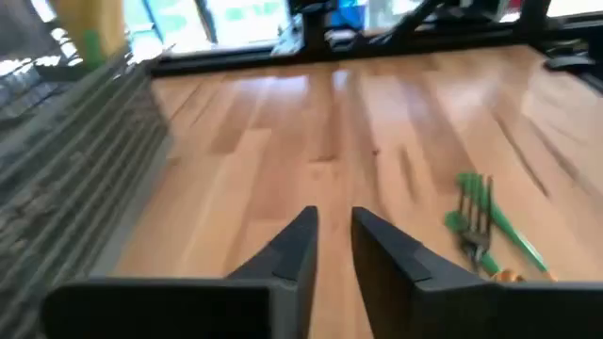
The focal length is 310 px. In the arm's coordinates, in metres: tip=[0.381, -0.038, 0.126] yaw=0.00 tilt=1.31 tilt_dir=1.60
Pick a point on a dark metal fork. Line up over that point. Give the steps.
Dark metal fork: at (476, 218)
Going straight down, the gripper lands: below the image
Gap right in the image ≈ 0.118 m
Gap up in the image ≈ 0.103 m
Image right, in the arm's axes = (cos(yaw), sin(yaw)) = (cos(0.00), sin(0.00)) = (1.000, 0.000)
Image up, in the arm's axes = (-sin(yaw), cos(yaw)) = (0.000, 1.000)
Move = gap right × image right + gap up × image up = 0.118 × (1.000, 0.000) + 0.103 × (0.000, 1.000) = (0.118, 0.103) m
New position = tip + move = (0.381, -0.038) + (0.118, 0.103) = (0.499, 0.065) m
Length of the move = √(0.118² + 0.103²) = 0.157 m
Lined up already (within 0.02 m)? 0.157 ≥ 0.02, so no
